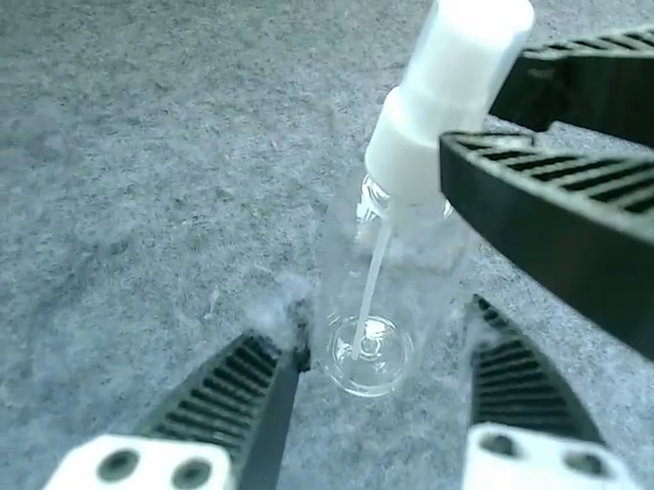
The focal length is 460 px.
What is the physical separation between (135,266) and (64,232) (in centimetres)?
3.4

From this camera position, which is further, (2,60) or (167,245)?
(2,60)

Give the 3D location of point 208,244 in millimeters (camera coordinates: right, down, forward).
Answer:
(-52, 0, 203)

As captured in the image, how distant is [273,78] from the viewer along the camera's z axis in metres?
0.266

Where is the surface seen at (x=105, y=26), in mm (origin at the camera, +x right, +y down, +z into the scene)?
(-127, -126, 267)

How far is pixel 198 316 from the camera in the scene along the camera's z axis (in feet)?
0.605

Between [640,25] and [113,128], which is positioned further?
[640,25]

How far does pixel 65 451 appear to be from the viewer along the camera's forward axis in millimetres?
153

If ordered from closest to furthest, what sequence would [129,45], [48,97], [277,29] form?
[48,97] → [129,45] → [277,29]

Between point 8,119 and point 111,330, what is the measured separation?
0.408 ft

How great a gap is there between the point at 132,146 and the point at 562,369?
222mm

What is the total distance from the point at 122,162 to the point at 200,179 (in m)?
0.037

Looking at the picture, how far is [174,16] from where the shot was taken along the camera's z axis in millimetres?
281

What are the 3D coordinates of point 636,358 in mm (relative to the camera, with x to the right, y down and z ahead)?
(139, 51, 207)

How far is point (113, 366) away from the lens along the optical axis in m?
0.170

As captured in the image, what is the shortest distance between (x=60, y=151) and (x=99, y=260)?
6.4cm

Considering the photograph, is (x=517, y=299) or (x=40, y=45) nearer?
(x=517, y=299)

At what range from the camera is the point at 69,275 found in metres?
0.185

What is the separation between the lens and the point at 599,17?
0.367m

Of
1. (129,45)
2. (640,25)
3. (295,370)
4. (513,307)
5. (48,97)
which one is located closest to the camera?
(295,370)

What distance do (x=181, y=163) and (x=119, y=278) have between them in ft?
0.213

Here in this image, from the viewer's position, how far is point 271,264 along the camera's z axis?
202mm

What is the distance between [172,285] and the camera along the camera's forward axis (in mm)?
190
